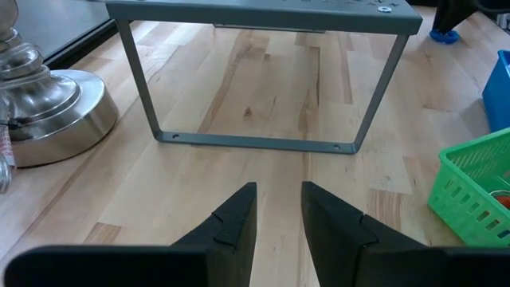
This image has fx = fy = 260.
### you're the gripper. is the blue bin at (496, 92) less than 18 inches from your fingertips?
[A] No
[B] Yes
[B] Yes

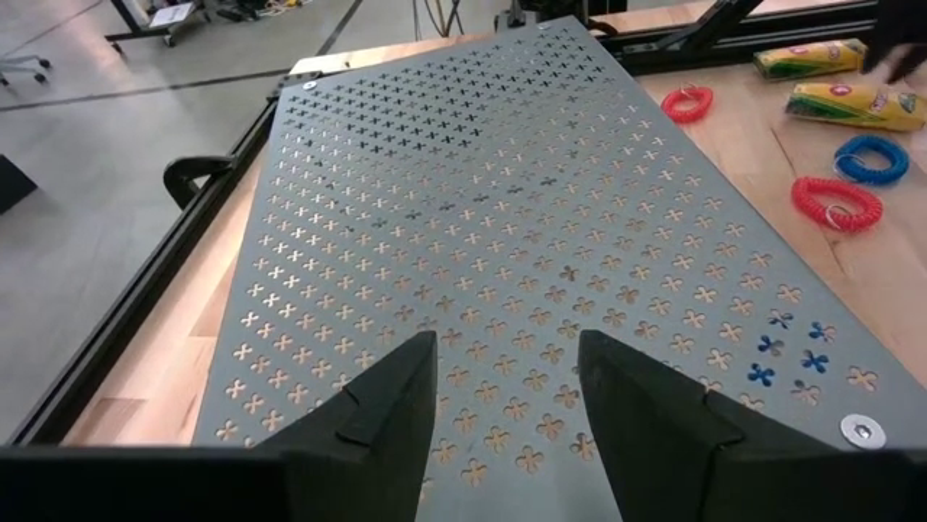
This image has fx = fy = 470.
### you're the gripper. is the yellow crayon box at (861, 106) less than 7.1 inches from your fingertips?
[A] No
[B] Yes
[A] No

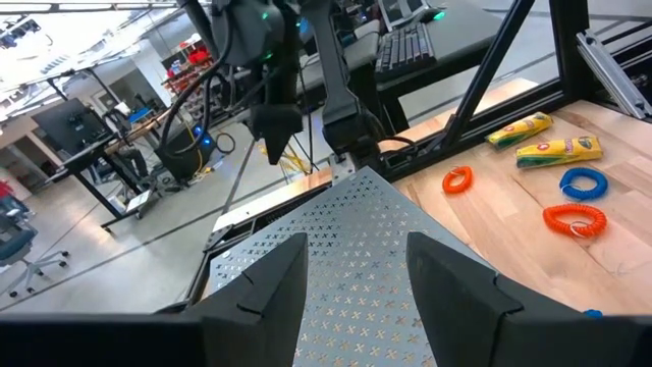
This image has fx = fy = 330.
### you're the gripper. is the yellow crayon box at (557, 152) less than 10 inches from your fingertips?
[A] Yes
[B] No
[B] No

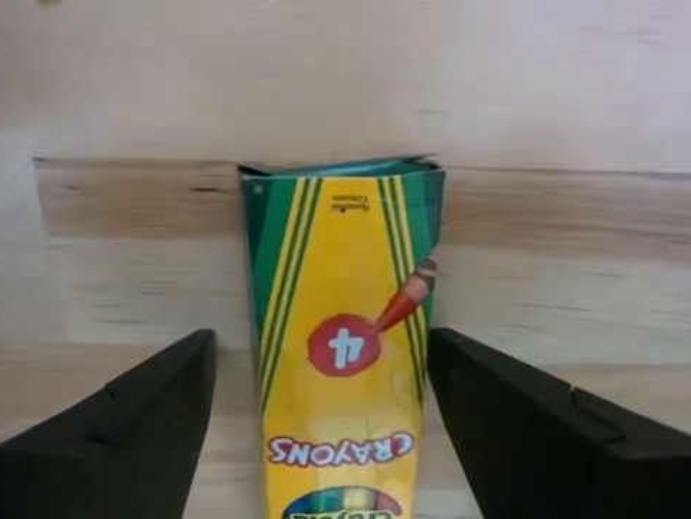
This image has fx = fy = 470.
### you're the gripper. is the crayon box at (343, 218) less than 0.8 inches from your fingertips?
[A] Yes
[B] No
[B] No

